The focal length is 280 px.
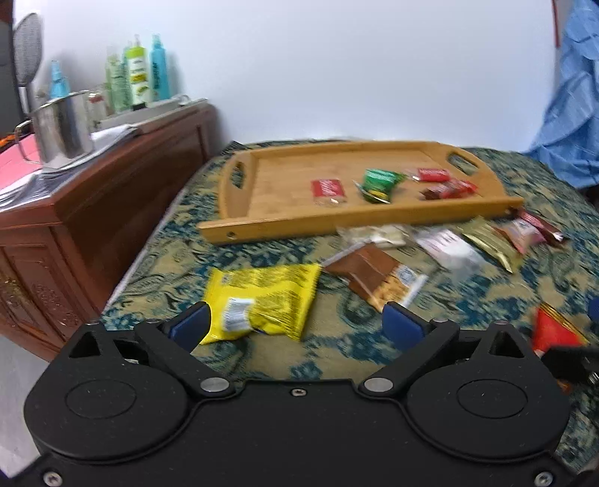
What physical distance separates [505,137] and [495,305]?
700 mm

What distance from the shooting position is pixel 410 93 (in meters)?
0.585

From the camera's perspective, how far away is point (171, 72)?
1.885ft

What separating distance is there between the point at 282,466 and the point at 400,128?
0.723 metres

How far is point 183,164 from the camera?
0.487m

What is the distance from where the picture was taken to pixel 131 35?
0.504m

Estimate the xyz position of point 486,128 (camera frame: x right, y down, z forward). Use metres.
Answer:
(0.521, -0.298, 0.603)

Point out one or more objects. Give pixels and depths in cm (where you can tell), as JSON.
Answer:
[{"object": "yellow packet", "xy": [261, 304], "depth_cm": 18.6}, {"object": "red nut packet", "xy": [553, 330]}, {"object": "green packet", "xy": [379, 184], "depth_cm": 28.8}, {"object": "brown wooden cabinet", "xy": [94, 225], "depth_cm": 25.3}, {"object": "brown packet", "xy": [374, 277], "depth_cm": 20.1}, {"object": "steel pot", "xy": [63, 126]}]

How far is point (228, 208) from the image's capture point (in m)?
0.279

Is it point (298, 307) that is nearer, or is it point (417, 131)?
point (298, 307)

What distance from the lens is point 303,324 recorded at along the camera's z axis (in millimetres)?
190

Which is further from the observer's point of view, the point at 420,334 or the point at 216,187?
the point at 216,187

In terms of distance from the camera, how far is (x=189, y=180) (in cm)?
51.7

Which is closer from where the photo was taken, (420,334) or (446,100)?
(420,334)

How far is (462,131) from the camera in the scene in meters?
0.617

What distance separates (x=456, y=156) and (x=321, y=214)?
0.298 m

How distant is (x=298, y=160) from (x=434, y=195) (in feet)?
0.764

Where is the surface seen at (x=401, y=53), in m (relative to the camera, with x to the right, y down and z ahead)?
(0.245, -0.438, 0.531)
